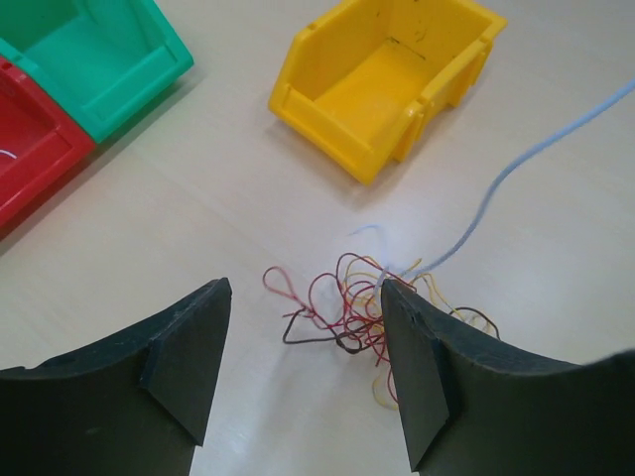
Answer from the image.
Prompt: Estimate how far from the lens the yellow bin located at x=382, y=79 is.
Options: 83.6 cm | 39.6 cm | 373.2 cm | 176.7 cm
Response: 39.6 cm

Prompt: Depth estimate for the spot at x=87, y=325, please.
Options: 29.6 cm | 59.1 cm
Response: 29.6 cm

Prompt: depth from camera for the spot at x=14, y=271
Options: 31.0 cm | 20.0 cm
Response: 31.0 cm

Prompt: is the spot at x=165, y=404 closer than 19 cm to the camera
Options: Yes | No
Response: Yes

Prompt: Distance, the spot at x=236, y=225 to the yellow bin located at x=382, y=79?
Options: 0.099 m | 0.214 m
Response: 0.214 m

